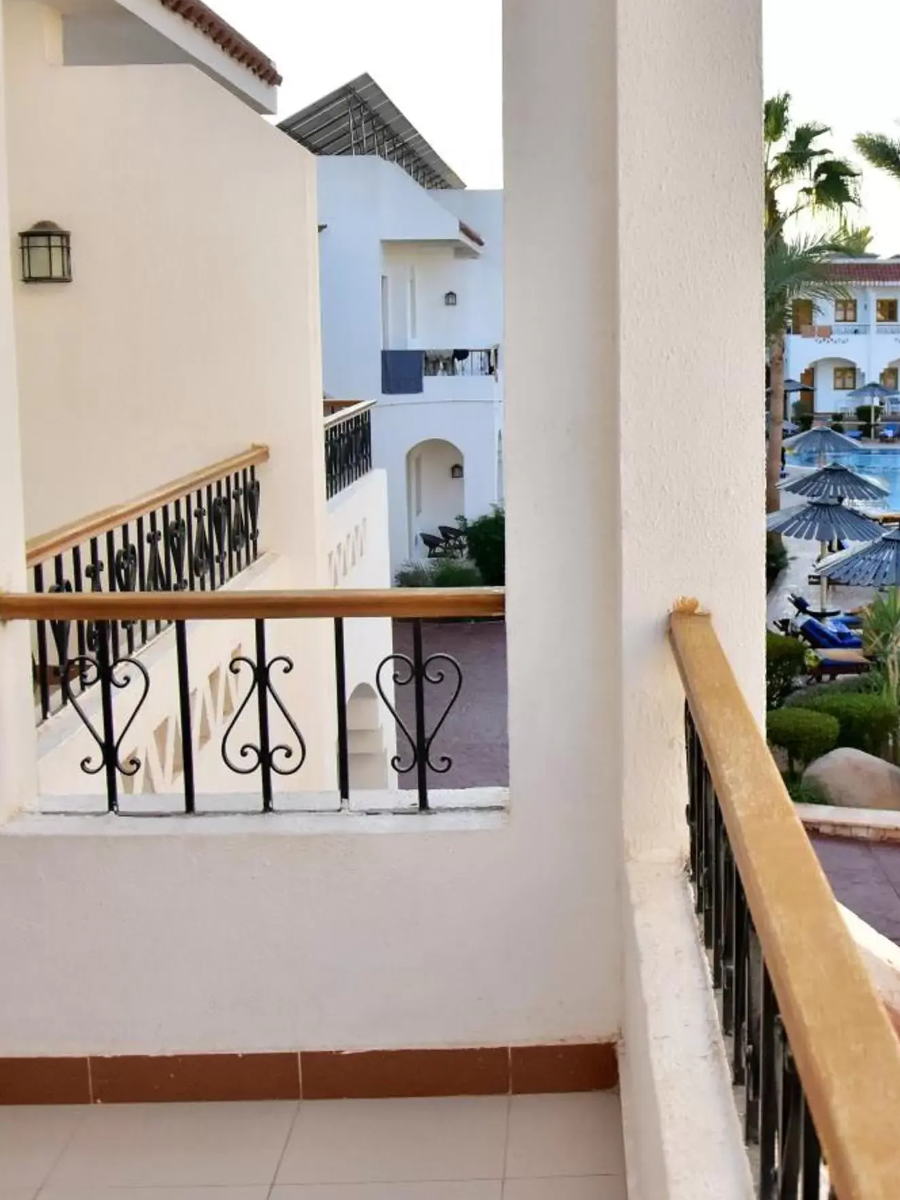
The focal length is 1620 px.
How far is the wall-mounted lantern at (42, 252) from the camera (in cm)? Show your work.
Endpoints: (45, 220), (45, 283)
Actual size ≈ 27.9 cm
Apparent size = 283 - 220 = 63 px
Depth = focal length × actual size / apparent size = 1620 × 27.9 / 63 = 717.4 cm
